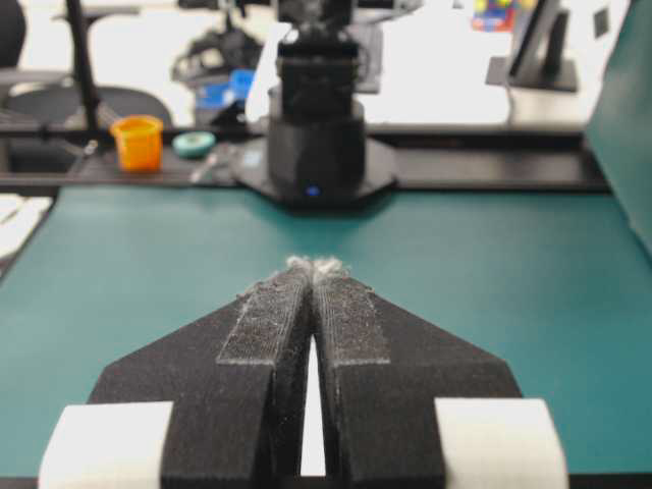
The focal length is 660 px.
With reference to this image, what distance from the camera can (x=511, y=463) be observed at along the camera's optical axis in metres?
0.076

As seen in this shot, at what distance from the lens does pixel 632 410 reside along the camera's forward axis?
521 mm

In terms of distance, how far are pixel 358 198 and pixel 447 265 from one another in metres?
0.154

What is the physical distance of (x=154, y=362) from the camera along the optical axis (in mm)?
88

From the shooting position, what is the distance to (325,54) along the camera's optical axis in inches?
29.32

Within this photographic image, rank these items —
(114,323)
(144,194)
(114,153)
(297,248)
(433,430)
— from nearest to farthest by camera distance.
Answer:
1. (433,430)
2. (114,323)
3. (297,248)
4. (144,194)
5. (114,153)

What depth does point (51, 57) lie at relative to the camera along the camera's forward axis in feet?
5.550

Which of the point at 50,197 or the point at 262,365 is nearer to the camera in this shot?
the point at 262,365

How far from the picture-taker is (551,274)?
685 mm

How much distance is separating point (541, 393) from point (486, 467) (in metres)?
0.495

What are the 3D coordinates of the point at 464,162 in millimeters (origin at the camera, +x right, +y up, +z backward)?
(199, 128, -928)

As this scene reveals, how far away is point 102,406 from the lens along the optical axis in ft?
0.255

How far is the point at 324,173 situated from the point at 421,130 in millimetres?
264

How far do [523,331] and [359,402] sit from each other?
1.823 ft

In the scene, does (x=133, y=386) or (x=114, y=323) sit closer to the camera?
(x=133, y=386)

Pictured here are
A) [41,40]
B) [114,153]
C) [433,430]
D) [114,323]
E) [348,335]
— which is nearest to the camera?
[433,430]

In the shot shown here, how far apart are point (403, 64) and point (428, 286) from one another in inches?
28.78

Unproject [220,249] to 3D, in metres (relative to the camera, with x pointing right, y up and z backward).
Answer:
(-0.110, 0.005, -0.716)

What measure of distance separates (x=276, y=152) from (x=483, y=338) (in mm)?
356

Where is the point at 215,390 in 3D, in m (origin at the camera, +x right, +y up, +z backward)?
(-0.013, -0.017, -0.080)

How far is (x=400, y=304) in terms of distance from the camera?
25.10 inches

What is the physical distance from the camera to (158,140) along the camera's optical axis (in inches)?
35.44

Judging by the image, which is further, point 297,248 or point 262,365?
point 297,248
